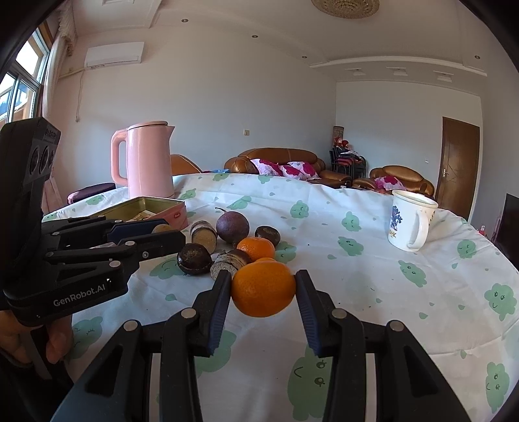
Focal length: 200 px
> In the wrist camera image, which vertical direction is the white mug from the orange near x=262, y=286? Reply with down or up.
up
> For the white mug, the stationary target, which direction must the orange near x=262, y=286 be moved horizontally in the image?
right
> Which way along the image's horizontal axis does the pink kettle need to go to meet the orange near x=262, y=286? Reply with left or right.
right
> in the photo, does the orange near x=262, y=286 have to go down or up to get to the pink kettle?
up
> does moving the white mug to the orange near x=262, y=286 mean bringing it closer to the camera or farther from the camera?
closer
